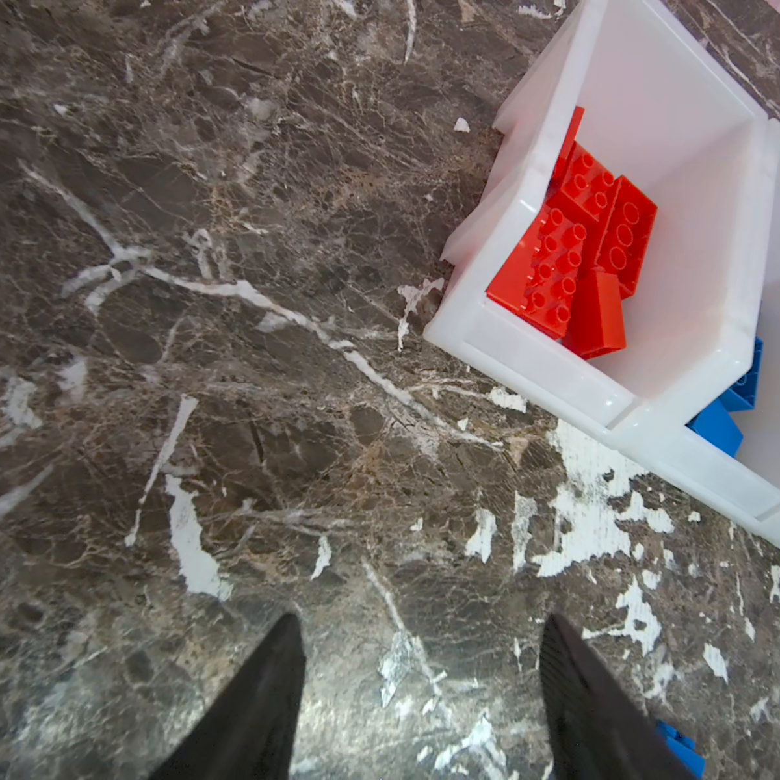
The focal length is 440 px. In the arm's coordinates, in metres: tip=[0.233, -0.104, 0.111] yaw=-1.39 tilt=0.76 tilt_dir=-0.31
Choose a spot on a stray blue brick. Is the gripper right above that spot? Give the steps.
Stray blue brick: pixel (741, 404)
Spot straight below the gripper: (316, 562)
Offset right in the picture ≈ 0.259 m
Offset up in the picture ≈ 0.074 m
Picture right, in the arm's axes = (cos(yaw), sin(yaw)) = (cos(-1.39), sin(-1.39)) = (0.180, -0.984)
Picture up, in the arm's axes = (-sin(yaw), cos(yaw)) = (0.984, 0.180)
Move = offset right * picture right + offset up * picture up = 0.259 * (0.180, -0.984) + 0.074 * (0.984, 0.180) = (0.119, -0.242) m
New position = tip + move = (0.233, -0.104) + (0.119, -0.242) = (0.352, -0.346) m
Length of the move = sqrt(0.119^2 + (-0.242)^2) = 0.270 m
Lined up (within 0.02 m)? 0.270 >= 0.02, so no
